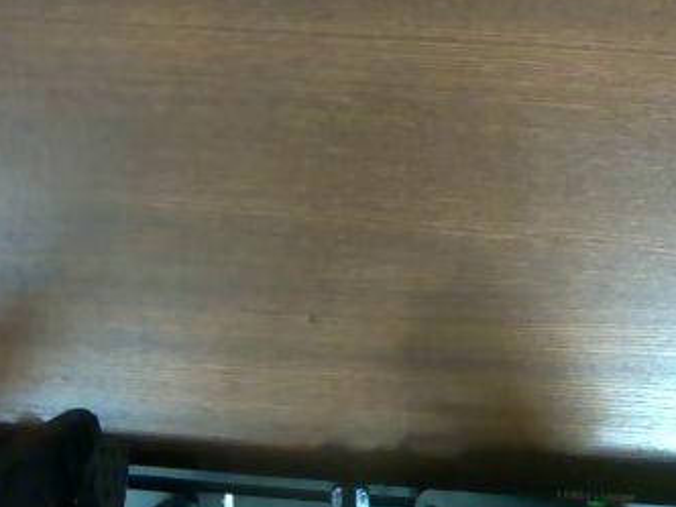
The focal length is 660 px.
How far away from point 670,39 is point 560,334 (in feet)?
0.58

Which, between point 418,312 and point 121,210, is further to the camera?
point 121,210

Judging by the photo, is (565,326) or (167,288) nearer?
(565,326)

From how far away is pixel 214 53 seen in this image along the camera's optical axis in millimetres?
386

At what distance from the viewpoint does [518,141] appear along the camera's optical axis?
357mm

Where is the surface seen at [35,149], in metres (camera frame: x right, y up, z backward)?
(-0.179, 0.063, -0.418)

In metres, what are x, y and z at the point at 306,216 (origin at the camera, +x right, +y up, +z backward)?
(-0.017, 0.022, -0.390)

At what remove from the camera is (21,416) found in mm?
450

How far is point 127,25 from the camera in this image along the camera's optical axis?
0.39 meters

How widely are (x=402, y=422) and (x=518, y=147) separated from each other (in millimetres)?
176

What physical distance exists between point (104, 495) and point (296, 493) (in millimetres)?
336

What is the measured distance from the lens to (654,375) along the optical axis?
14.27 inches

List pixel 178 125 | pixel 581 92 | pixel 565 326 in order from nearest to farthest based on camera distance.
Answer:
pixel 581 92 → pixel 565 326 → pixel 178 125

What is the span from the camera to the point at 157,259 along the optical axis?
0.41 meters

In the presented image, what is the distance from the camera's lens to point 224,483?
1.384ft

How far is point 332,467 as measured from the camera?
413 millimetres

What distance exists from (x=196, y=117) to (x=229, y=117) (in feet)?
0.06

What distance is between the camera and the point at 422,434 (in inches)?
15.64

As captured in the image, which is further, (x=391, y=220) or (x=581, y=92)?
(x=391, y=220)

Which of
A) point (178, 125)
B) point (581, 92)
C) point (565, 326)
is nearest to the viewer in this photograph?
point (581, 92)

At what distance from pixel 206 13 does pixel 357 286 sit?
0.587 ft

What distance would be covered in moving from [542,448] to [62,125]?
1.125ft

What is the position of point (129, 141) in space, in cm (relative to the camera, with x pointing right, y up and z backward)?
(-12.1, 6.7, -40.5)
